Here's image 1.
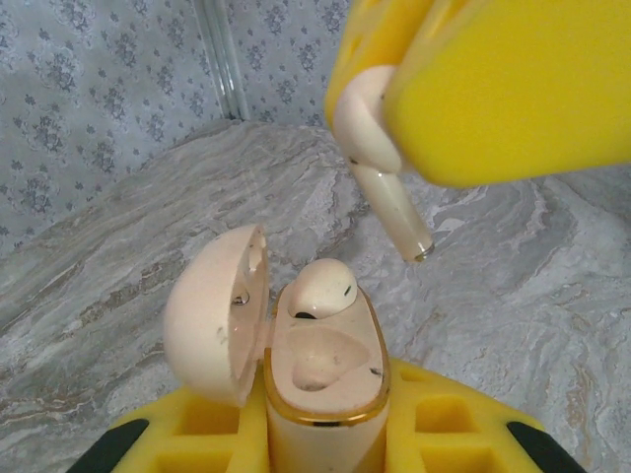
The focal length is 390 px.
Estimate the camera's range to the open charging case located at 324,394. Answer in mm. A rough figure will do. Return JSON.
{"result_mm": 60}
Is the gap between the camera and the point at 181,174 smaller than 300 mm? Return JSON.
{"result": false}
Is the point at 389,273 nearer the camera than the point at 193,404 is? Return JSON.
{"result": false}
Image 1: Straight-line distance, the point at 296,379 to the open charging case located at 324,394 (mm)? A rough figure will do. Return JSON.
{"result_mm": 7}
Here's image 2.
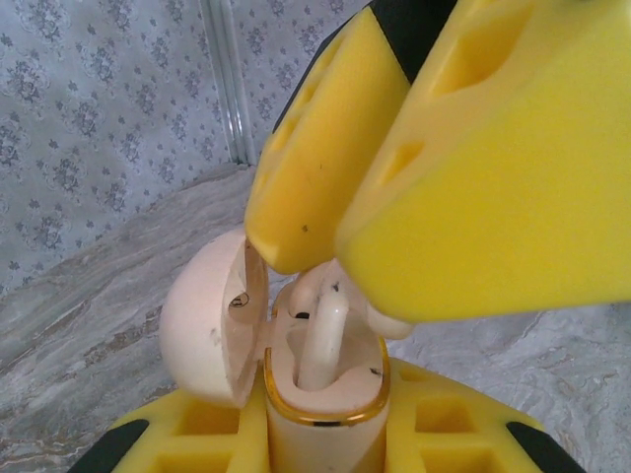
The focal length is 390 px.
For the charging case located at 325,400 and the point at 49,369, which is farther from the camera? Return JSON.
{"result": "point at 49,369"}
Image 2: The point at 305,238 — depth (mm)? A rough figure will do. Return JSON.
{"result_mm": 80}
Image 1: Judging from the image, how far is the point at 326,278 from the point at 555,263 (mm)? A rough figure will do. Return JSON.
{"result_mm": 363}
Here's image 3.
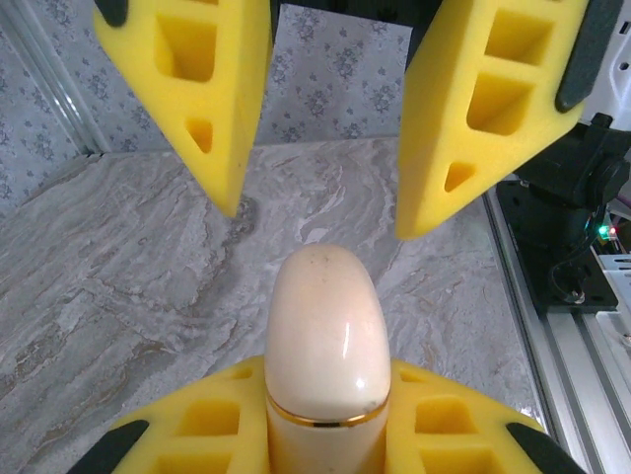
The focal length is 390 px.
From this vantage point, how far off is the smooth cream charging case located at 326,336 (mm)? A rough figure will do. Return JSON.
{"result_mm": 62}
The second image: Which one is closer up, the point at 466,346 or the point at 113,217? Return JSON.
{"result": "point at 466,346"}
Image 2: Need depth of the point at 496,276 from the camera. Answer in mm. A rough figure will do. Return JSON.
{"result_mm": 42}
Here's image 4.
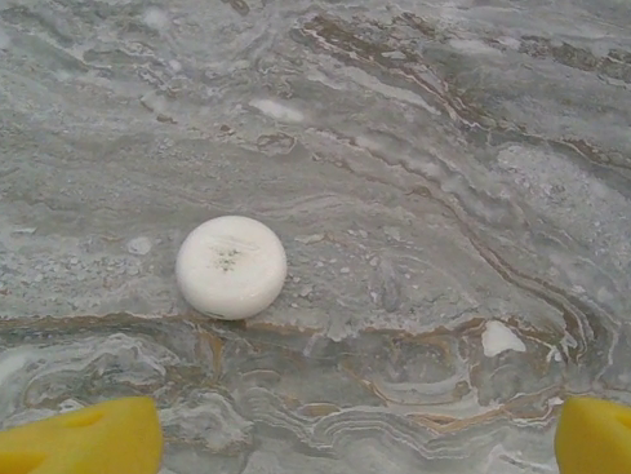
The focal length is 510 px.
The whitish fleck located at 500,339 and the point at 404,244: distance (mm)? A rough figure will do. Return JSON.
{"result_mm": 67}
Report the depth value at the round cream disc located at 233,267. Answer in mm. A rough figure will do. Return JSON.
{"result_mm": 226}
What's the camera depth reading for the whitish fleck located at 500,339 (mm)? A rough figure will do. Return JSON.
{"result_mm": 239}
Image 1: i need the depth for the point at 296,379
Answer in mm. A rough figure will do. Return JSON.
{"result_mm": 64}
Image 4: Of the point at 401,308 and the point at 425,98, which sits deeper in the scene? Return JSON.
{"result": "point at 425,98"}
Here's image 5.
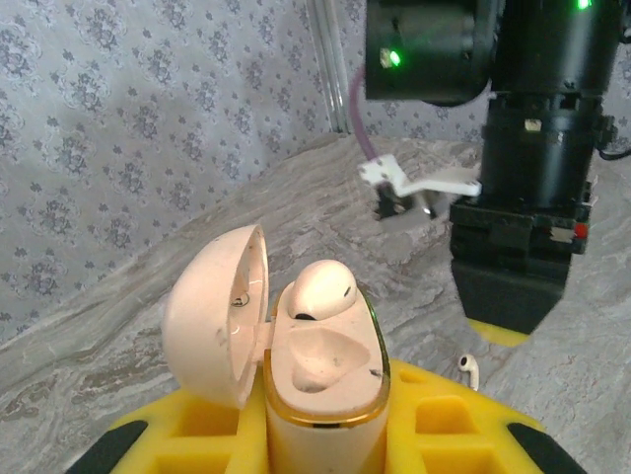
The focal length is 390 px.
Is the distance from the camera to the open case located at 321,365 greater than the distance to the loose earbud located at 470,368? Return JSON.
{"result": false}
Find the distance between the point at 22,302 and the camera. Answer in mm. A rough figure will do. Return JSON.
{"result_mm": 513}
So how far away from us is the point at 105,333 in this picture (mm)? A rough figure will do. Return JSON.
{"result_mm": 453}
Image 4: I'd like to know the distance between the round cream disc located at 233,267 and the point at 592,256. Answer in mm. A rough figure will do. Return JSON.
{"result_mm": 195}
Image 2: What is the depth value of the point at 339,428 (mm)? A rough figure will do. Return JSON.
{"result_mm": 61}
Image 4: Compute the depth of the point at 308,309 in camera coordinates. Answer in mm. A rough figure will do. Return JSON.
{"result_mm": 240}
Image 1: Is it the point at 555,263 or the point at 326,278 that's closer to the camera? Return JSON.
{"result": "point at 326,278"}
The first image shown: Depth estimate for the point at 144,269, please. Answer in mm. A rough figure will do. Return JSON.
{"result_mm": 428}
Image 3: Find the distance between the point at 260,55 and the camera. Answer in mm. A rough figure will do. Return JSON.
{"result_mm": 93}
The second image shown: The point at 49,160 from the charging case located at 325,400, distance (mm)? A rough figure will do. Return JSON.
{"result_mm": 617}
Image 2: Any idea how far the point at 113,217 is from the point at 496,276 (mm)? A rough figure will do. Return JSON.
{"result_mm": 696}
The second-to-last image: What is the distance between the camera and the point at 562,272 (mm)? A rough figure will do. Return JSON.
{"result_mm": 263}
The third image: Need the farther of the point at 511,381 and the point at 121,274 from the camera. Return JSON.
{"result": "point at 121,274"}
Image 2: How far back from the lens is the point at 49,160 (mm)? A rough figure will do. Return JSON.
{"result_mm": 533}
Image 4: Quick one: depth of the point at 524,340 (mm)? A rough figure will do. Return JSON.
{"result_mm": 240}
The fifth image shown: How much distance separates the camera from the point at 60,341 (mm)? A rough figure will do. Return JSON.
{"result_mm": 460}
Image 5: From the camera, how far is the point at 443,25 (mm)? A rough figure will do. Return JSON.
{"result_mm": 186}
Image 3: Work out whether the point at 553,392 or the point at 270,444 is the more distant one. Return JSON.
{"result": "point at 553,392"}
